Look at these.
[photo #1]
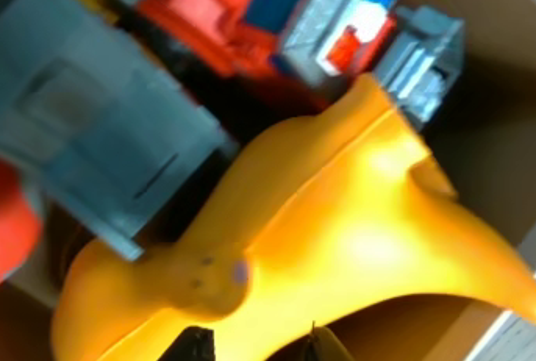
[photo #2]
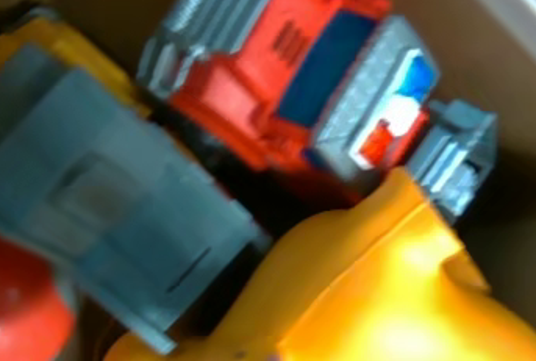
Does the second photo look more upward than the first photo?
yes
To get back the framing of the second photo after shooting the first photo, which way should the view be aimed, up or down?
up
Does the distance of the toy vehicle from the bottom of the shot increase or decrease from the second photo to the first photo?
increase
